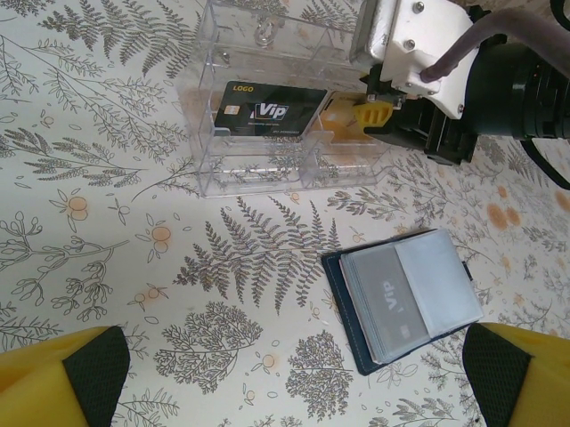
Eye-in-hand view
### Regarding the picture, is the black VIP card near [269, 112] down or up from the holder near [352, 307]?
up

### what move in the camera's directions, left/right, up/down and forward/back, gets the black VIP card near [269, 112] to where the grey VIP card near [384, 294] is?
10.2 cm to the right, then 15.5 cm down, then 3.4 cm forward

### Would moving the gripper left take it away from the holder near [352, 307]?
yes

